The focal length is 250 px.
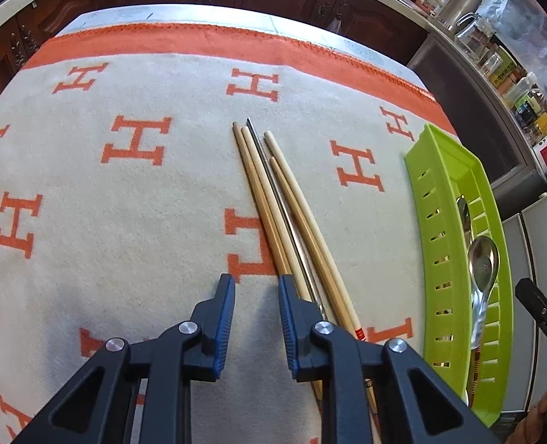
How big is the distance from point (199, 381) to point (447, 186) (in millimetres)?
220

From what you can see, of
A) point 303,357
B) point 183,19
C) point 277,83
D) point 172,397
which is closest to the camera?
point 172,397

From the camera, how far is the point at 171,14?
23.1 cm

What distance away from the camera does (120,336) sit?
10.0 centimetres

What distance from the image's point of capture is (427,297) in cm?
16.6

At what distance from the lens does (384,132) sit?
23.0 cm

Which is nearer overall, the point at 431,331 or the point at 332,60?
the point at 431,331

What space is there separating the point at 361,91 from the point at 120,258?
0.296 meters

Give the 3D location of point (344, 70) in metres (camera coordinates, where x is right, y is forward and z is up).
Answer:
(0.096, 0.264, 0.194)

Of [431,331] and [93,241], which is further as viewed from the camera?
[431,331]

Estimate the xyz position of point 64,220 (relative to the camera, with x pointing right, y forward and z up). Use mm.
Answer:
(-127, 110, 0)

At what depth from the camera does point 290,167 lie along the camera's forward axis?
6.79 inches

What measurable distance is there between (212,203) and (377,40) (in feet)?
3.047

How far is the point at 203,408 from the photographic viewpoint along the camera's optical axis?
0.324ft

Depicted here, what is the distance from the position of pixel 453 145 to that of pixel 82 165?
1.120ft

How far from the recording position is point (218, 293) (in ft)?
0.330

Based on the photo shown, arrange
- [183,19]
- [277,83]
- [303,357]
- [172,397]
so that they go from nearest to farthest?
[172,397] → [303,357] → [277,83] → [183,19]

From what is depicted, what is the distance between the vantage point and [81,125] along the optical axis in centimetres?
13.4

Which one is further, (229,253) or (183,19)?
(183,19)

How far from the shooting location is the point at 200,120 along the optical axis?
166 mm

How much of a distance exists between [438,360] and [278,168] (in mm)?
191

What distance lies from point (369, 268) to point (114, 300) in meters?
0.162

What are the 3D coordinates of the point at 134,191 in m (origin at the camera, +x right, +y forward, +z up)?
(-0.085, 0.132, 0.018)
